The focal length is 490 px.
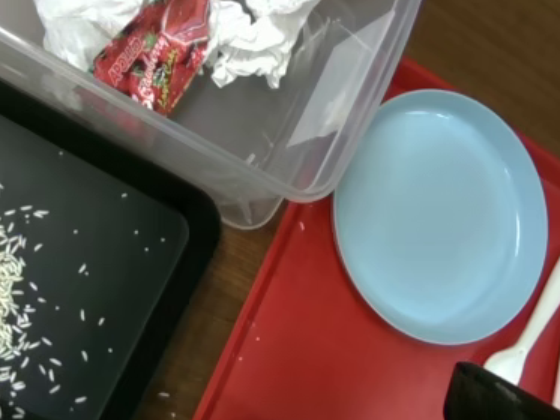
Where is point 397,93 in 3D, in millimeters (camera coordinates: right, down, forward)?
(87, -88, 386)

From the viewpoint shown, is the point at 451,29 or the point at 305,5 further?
the point at 451,29

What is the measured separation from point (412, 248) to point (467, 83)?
0.490 ft

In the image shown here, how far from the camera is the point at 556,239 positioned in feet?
1.422

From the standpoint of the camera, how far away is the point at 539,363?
40.9 centimetres

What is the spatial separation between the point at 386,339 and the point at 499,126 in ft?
0.607

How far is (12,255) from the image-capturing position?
0.268m

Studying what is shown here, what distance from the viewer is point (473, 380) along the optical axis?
91 millimetres

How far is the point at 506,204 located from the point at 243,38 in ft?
0.812

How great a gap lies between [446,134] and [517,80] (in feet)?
0.321

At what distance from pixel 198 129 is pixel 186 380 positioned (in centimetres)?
16.2

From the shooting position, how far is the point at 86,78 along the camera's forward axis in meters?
0.202

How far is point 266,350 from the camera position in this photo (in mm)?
324

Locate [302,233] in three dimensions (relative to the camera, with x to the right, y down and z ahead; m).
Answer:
(0.014, 0.016, 0.345)

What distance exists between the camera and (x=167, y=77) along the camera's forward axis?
29.3cm

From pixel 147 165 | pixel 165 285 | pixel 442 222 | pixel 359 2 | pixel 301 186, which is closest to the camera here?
pixel 301 186

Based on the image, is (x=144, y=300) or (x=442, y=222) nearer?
(x=144, y=300)

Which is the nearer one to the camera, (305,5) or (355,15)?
(305,5)

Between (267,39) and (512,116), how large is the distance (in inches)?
9.21

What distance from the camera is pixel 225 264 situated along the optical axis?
32.1cm

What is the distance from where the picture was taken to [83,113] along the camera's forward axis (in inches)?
9.56

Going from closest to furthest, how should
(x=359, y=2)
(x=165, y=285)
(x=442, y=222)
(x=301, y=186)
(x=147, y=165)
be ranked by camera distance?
(x=301, y=186) < (x=147, y=165) < (x=165, y=285) < (x=359, y=2) < (x=442, y=222)

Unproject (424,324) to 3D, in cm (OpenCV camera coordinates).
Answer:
(10.3, 8.3, 36.8)
